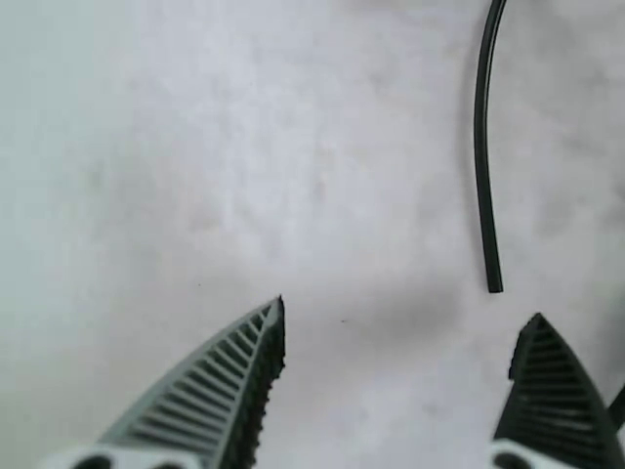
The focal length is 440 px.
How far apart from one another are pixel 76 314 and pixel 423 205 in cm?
12.6

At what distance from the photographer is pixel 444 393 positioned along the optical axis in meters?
0.132

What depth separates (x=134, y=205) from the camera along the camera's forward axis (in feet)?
0.523

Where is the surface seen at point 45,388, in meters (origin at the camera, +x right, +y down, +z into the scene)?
(-0.092, 0.057, 0.159)

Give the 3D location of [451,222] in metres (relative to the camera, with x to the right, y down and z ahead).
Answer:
(0.046, -0.002, 0.136)

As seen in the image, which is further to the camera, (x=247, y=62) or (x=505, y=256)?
(x=247, y=62)

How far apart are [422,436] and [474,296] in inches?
1.74

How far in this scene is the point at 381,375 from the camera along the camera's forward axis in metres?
0.136

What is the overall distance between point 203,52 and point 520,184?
114 millimetres

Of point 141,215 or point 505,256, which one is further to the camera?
point 141,215

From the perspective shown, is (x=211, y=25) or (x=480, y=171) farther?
(x=211, y=25)

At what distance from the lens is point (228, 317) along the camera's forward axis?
148 mm

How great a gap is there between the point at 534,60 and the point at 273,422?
0.138 meters

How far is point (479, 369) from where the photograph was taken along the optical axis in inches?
5.15

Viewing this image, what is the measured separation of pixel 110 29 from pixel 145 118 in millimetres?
38

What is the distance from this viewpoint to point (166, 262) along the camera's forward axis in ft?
0.507

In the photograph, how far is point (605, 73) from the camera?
0.130 metres

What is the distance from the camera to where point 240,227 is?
15.0cm

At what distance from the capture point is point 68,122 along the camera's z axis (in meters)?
0.168

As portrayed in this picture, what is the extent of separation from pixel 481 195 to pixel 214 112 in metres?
0.093

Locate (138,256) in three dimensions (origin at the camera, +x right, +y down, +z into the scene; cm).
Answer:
(-5.8, 1.0, 15.7)
